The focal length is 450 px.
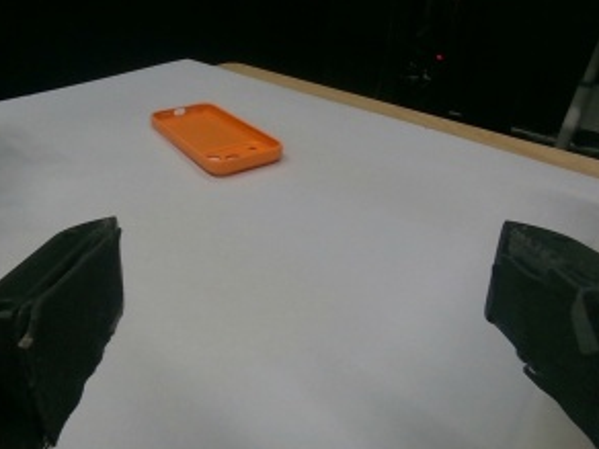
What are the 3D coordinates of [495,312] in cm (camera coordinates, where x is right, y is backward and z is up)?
(3.9, -9.4, -1.8)

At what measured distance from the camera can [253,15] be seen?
4.973 ft

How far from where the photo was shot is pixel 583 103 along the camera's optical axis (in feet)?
5.071

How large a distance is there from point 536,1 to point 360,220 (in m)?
1.673

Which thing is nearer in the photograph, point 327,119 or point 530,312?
point 530,312

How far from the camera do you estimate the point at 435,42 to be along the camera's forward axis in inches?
79.67

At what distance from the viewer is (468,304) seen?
0.858 ft

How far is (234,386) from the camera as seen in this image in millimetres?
204

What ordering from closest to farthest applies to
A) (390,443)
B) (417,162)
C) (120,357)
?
(390,443)
(120,357)
(417,162)

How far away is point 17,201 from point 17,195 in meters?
0.010

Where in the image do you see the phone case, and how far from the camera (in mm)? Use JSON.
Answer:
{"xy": [218, 136], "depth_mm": 433}

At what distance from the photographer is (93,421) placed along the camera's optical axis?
0.185m

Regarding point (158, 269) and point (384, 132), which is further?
point (384, 132)

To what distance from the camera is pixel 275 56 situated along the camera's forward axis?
1.583 m

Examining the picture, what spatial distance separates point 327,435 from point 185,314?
9.7 cm

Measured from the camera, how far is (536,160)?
1.419 feet

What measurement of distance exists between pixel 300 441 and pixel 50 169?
31.1 cm

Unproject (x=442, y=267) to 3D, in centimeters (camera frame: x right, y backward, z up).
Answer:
(8.8, -28.8, -2.7)
